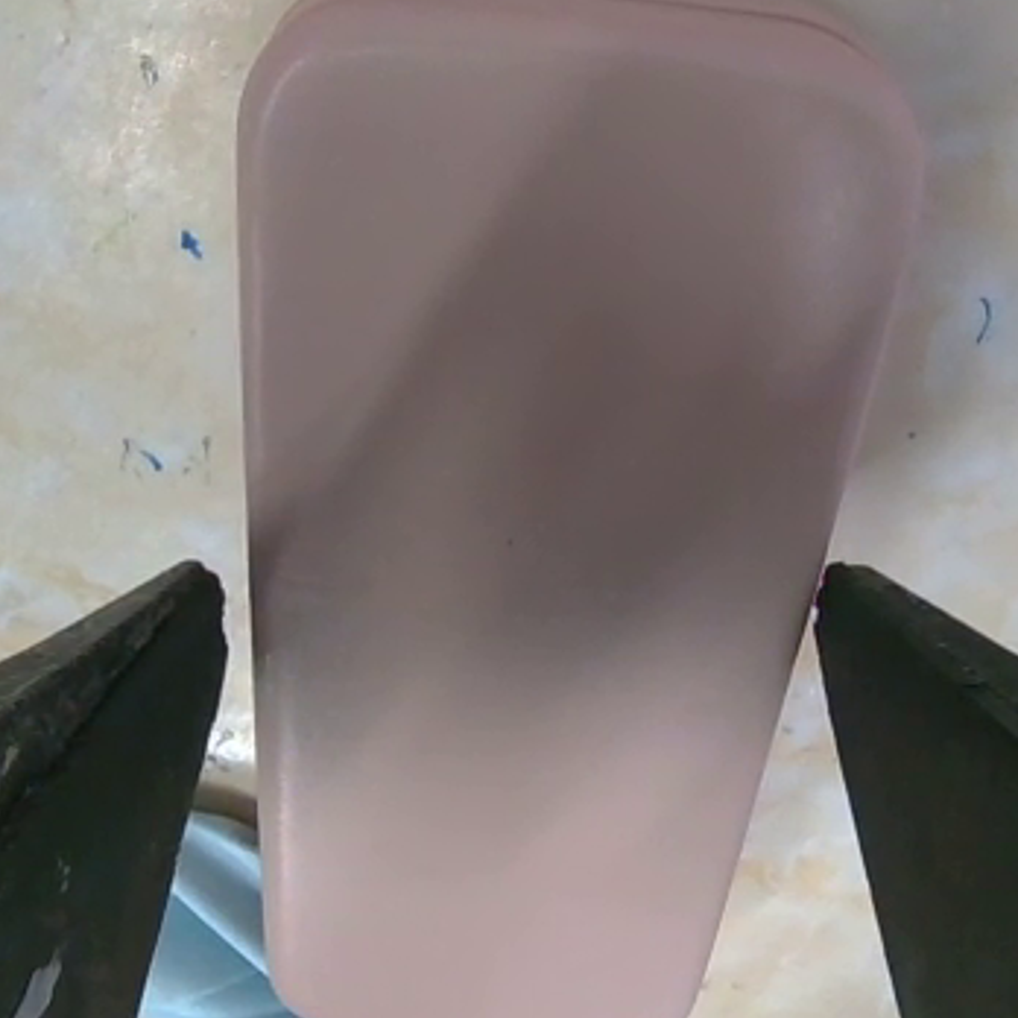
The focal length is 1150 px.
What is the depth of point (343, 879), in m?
0.165
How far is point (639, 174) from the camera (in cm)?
11.2
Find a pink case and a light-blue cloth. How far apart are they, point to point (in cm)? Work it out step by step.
Pink case: at (577, 217), depth ≈ 11.5 cm
Light-blue cloth: at (209, 984), depth ≈ 20.0 cm
Gap in the image plane ≈ 13.4 cm
Depth gap = 20.0 − 11.5 = 8.5 cm
Straight-line distance = √(gap in the image plane² + depth gap²) = √(13.4² + 8.5²) = 15.9 cm
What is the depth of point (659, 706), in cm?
14.7
